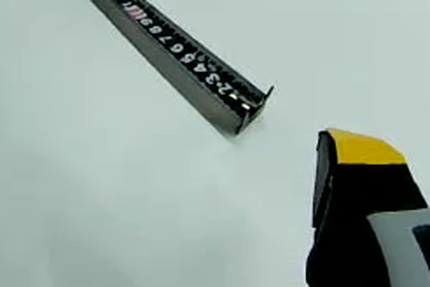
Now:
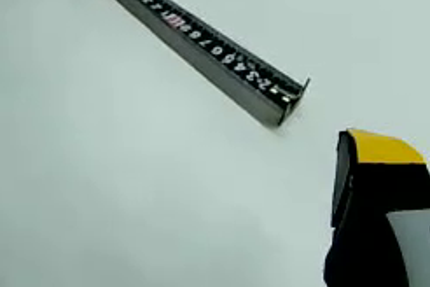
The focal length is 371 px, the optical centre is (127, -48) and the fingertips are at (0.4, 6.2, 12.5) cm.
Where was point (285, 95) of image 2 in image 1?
[246, 102]
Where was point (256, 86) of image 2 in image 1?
[214, 90]
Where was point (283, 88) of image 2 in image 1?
[244, 94]
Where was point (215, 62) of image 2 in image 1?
[174, 60]
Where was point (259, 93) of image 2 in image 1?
[217, 98]
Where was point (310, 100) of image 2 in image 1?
[270, 110]
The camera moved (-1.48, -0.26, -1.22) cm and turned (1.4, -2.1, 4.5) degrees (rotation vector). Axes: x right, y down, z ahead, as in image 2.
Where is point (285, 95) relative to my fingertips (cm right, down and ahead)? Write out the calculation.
Same point in image 1: (246, 102)
Lens distortion: too large to triangulate
Depth ≈ 18.3 cm
Right of the camera ≈ 8.9 cm
Down from the camera ≈ 8.0 cm
Offset = (right, down, depth) - fingertips = (8.9, 8.0, 18.3) - (0.4, 6.2, 12.5) = (8.5, 1.8, 5.8) cm
Between the fingers? no
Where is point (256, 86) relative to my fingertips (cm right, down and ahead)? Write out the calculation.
Same point in image 1: (214, 90)
Lens distortion: too large to triangulate
Depth ≈ 19.3 cm
Right of the camera ≈ 7.3 cm
Down from the camera ≈ 7.6 cm
Offset = (right, down, depth) - fingertips = (7.3, 7.6, 19.3) - (0.4, 6.2, 12.5) = (6.9, 1.4, 6.8) cm
Between the fingers? no
